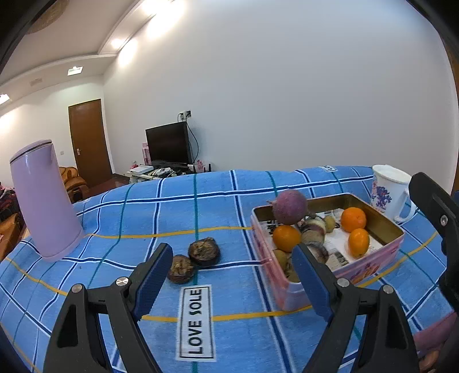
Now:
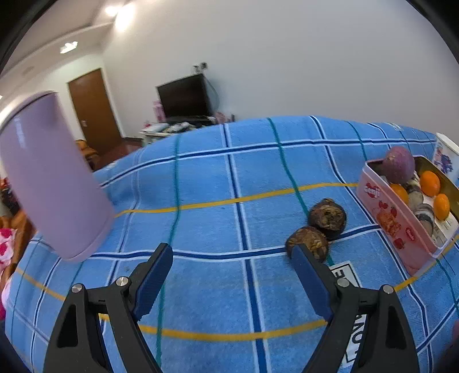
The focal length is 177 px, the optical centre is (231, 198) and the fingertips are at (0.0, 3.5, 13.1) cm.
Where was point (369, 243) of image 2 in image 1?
[238, 274]
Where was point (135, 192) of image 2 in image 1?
[98, 222]
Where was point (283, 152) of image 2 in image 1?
[197, 202]
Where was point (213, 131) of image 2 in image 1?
[152, 184]
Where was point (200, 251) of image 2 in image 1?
[120, 262]
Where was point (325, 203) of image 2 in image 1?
[203, 240]
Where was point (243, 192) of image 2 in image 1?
[159, 230]
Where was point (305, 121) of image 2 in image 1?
[223, 176]
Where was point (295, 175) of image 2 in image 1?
[201, 219]
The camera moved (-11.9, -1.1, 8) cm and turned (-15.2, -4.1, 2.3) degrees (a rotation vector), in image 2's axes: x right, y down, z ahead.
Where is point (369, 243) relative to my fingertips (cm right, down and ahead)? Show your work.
Same point in image 1: (238, 274)
Lens distortion: too large to triangulate
Estimated depth ≈ 14.0 cm
Right of the camera ≈ 14.7 cm
Down from the camera ≈ 4.8 cm
Offset = (right, down, depth) - fingertips = (14.7, 4.8, 14.0) - (0.0, 3.5, 13.1) = (14.7, 1.3, 0.9) cm
Is that point where the fingertips would close? no
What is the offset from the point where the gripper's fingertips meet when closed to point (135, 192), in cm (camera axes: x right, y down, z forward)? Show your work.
Same point in image 1: (98, 222)
Lens distortion: too large to triangulate
Estimated depth ≈ 25.3 cm
Right of the camera ≈ -15.3 cm
Down from the camera ≈ -1.0 cm
Offset = (right, down, depth) - fingertips = (-15.3, -1.0, 25.3) - (0.0, 3.5, 13.1) = (-15.3, -4.5, 12.2) cm
Is that point where the fingertips would close? no
